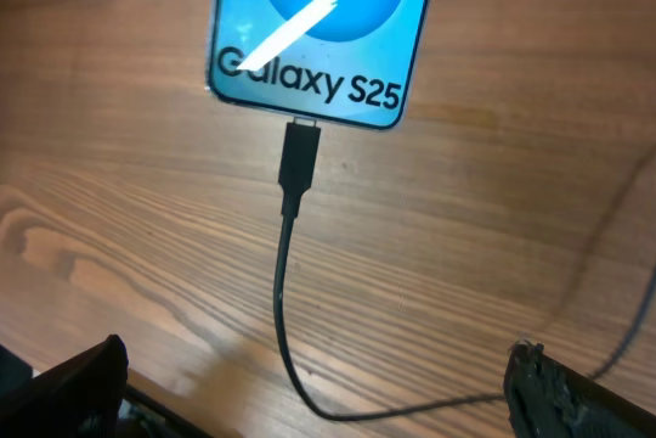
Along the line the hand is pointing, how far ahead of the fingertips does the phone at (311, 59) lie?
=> 6.8 centimetres.
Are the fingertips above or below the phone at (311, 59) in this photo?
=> Below.
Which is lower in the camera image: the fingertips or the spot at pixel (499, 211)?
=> The fingertips.
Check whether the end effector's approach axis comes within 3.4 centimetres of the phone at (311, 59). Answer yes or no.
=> No.
